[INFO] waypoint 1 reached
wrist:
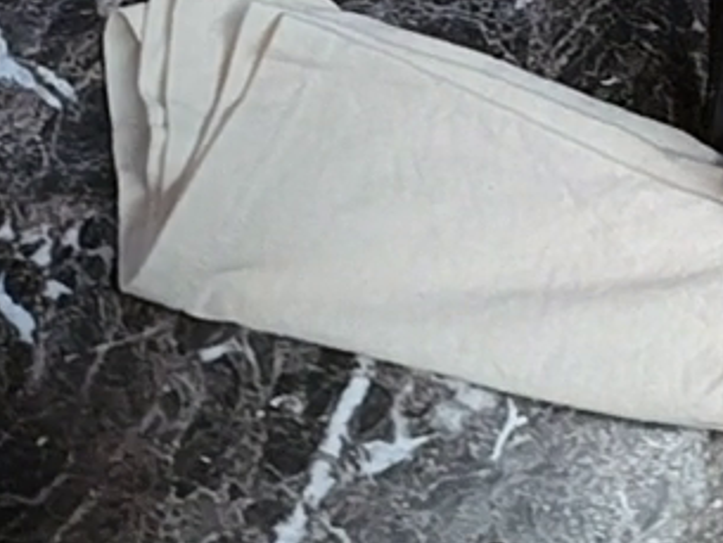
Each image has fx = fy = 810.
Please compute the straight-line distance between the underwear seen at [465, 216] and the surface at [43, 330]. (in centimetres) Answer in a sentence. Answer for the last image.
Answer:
That's roughly 12.4 cm.
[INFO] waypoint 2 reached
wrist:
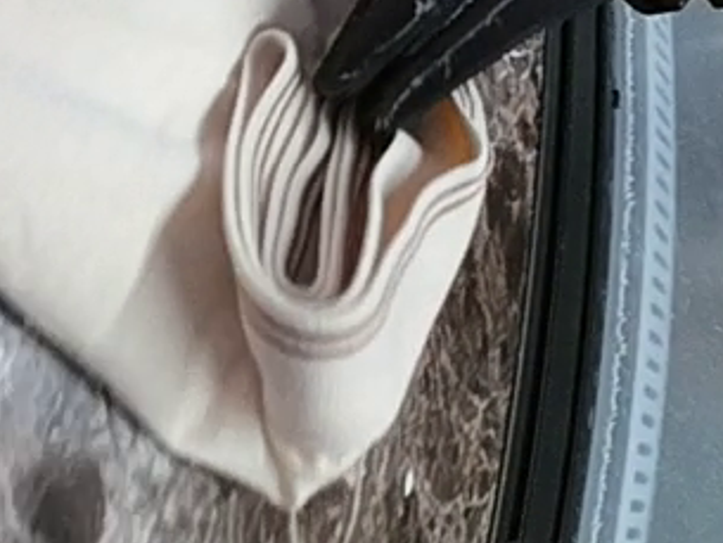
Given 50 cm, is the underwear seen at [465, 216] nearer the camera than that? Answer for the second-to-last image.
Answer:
yes
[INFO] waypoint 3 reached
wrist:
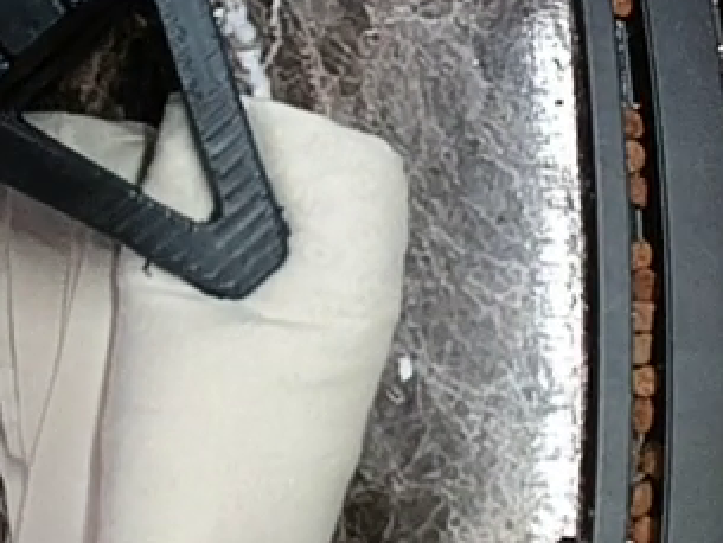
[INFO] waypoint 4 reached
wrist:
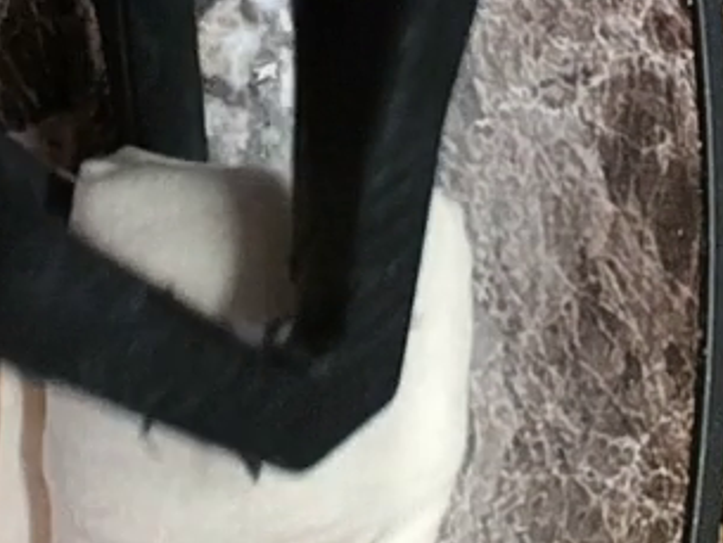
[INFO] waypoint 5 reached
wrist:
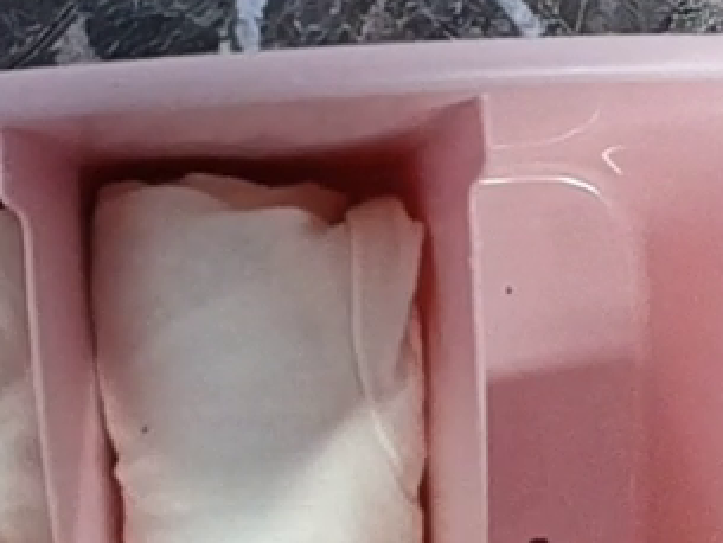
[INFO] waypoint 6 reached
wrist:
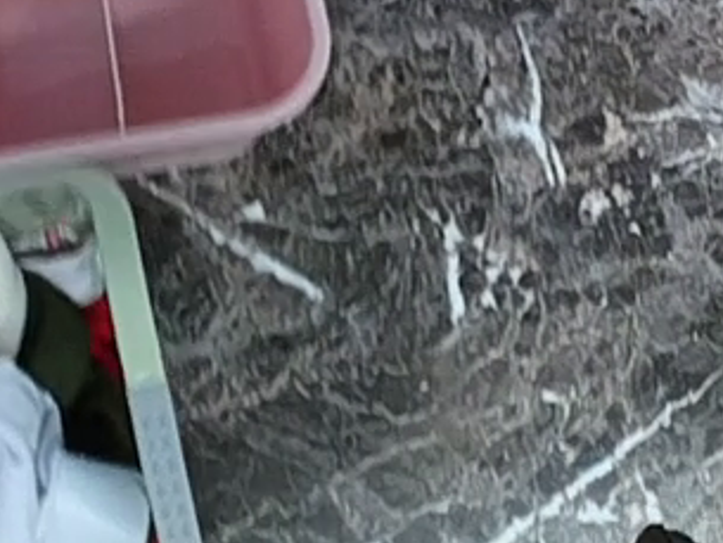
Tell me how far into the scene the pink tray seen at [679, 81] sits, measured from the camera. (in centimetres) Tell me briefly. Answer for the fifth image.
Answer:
9.8 cm, roughly.
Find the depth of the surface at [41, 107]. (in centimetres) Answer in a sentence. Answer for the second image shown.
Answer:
It's about 10.1 cm away.
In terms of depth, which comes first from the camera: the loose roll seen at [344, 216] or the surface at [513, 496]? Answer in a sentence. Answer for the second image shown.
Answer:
That's the loose roll seen at [344, 216].
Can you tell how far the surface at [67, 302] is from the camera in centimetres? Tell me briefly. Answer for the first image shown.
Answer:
Roughly 21.9 cm.
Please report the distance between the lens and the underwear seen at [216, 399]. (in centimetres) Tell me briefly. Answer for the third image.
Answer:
Depth: 14.4 cm.
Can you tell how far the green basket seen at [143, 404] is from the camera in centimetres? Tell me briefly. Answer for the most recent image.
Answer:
Approximately 21.5 cm.
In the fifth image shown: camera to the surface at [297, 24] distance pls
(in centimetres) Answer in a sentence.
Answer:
The depth is 17.2 cm.
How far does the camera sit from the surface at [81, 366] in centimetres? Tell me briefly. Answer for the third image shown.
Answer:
Roughly 15.8 cm from the viewpoint.
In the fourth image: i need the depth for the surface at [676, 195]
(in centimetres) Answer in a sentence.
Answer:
It's about 15.4 cm away.
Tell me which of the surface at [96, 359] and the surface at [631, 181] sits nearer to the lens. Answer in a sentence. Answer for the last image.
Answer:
That's the surface at [96, 359].
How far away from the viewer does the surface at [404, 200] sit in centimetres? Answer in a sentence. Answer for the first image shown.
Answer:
That's 22.8 cm.
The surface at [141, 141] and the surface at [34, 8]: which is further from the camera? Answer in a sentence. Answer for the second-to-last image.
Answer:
That's the surface at [34, 8].
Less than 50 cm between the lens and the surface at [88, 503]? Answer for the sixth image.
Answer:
yes
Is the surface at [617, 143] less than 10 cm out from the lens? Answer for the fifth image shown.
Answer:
no
